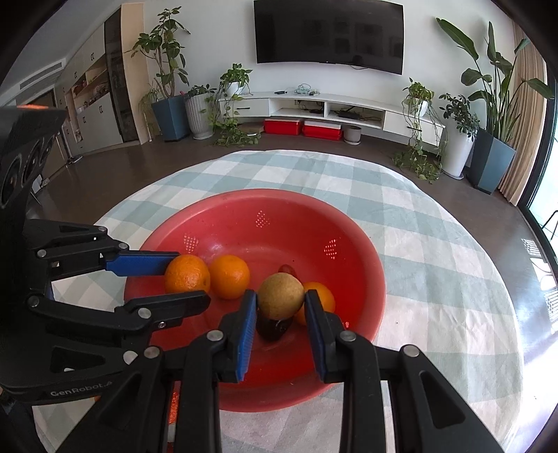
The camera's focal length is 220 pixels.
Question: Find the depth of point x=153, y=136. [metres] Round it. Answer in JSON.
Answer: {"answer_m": 2.35}

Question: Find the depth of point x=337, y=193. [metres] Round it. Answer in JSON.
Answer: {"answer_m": 0.31}

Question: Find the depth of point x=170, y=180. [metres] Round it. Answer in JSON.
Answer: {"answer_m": 0.36}

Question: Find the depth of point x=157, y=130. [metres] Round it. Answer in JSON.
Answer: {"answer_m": 2.29}

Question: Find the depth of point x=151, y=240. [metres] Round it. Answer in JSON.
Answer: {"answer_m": 0.17}

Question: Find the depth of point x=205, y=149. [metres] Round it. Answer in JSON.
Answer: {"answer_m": 1.77}

